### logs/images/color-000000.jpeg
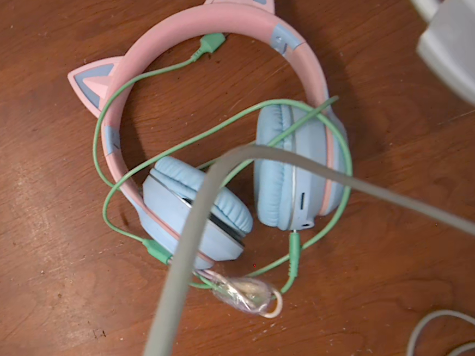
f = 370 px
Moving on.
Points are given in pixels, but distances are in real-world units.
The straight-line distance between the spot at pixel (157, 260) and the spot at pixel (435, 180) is 226 millimetres.
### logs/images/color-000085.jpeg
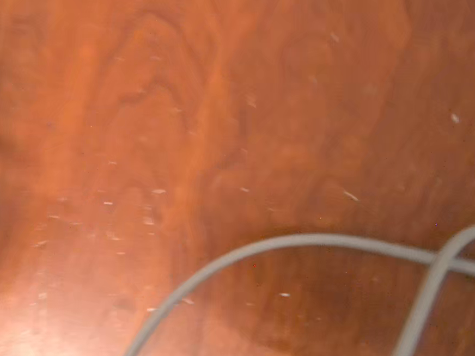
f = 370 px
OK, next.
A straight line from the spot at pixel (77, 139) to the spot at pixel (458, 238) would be 153 millimetres long.
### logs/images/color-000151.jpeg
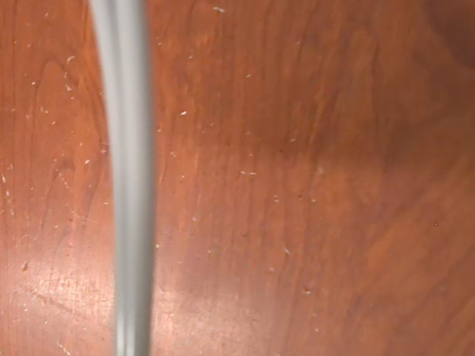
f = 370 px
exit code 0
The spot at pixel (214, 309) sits 189 millimetres from the camera.
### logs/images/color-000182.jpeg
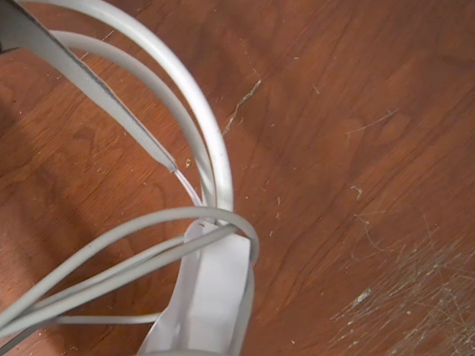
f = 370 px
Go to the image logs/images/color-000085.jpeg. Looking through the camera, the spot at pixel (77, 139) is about 166 millimetres away.
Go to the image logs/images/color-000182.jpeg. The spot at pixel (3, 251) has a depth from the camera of 212 millimetres.
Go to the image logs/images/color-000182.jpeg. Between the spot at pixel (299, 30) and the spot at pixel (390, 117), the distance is 85 millimetres.
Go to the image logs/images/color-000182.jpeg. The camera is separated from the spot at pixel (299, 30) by 302 millimetres.
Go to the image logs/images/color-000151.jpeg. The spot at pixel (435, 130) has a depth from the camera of 176 millimetres.
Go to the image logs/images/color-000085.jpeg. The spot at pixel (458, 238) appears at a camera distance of 158 millimetres.
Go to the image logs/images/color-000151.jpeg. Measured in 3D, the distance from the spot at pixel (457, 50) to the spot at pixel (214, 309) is 137 millimetres.
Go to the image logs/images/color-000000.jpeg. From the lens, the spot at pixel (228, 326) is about 329 millimetres away.
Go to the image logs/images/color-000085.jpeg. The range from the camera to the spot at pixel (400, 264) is 158 millimetres.
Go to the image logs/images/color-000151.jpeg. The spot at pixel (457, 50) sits 172 millimetres from the camera.
